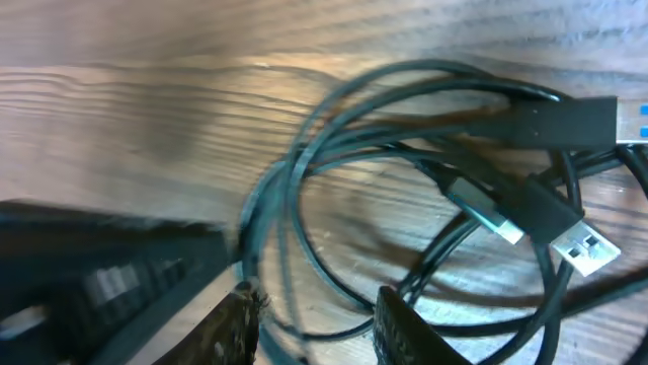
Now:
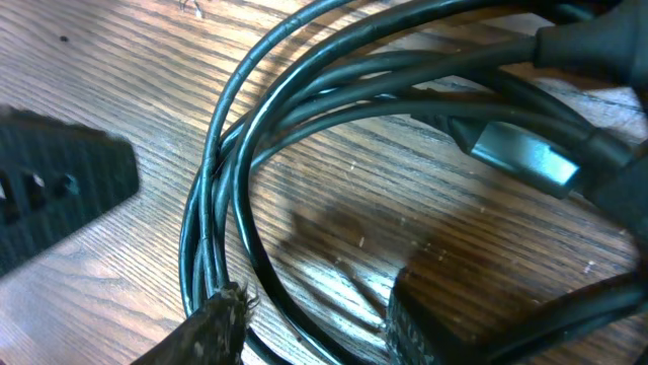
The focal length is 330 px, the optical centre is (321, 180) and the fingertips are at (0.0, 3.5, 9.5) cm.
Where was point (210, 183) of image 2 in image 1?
[249, 220]
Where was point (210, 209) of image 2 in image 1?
[249, 234]
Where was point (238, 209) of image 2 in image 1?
[279, 228]
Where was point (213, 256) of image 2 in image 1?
[244, 270]
